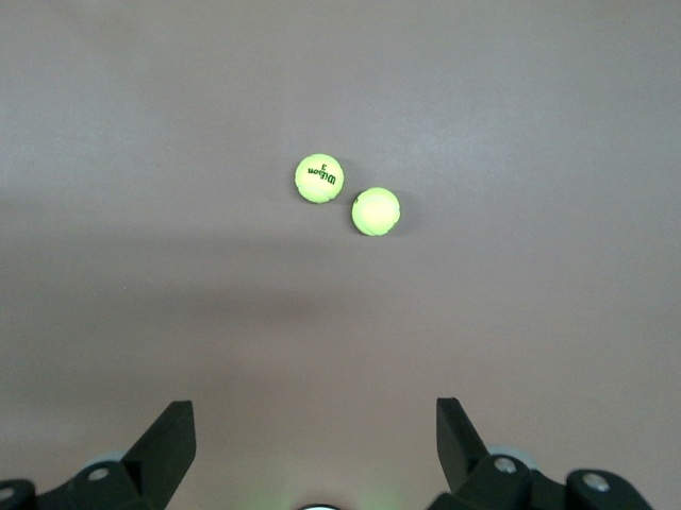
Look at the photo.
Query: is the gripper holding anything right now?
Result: no, nothing
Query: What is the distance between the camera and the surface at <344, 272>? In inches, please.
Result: 25.2 inches
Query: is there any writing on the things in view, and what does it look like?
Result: black wilson lettering, upside down
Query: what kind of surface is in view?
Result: it's a plain, smooth greyish surface with a slight sheen.
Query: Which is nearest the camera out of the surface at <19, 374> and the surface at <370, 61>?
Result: The surface at <370, 61>
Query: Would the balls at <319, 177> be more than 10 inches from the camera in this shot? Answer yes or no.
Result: Yes
